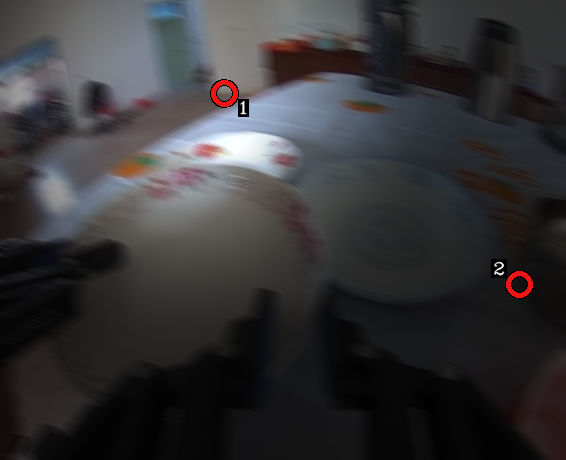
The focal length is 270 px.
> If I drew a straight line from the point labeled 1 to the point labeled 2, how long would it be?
4300 millimetres
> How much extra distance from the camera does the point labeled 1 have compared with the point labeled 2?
3565 millimetres
